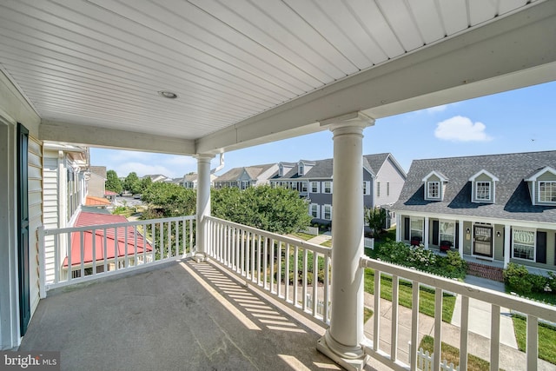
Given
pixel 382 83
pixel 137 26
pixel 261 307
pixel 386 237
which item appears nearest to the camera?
pixel 137 26

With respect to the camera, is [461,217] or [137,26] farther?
[461,217]

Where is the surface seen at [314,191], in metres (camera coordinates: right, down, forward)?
(2.41, 0.41, 14.87)

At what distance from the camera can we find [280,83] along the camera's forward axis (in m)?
1.89

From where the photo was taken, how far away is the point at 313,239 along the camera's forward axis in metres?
10.2

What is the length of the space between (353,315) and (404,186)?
8.71 m

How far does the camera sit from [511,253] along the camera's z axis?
19.9ft

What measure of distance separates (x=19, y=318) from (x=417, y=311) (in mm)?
3480

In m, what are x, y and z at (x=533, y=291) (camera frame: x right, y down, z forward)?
(6.15, 2.55, 5.34)

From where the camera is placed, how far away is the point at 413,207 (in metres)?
8.34

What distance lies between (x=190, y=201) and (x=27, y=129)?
34.5ft

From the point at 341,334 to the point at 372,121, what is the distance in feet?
5.97

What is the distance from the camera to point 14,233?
2021mm

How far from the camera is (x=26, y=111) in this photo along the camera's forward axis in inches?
93.4

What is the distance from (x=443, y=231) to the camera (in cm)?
774

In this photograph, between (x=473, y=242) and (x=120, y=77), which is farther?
(x=473, y=242)

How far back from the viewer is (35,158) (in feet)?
8.99

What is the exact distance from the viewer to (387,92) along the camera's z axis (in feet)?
5.17

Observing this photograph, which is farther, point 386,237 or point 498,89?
point 386,237

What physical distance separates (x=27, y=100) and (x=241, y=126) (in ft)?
7.27

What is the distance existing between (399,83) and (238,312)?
8.95 ft

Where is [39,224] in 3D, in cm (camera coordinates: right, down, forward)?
(-319, 52, 297)

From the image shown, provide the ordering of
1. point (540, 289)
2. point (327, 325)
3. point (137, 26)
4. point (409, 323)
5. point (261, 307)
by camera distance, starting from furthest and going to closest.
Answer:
point (540, 289)
point (409, 323)
point (261, 307)
point (327, 325)
point (137, 26)
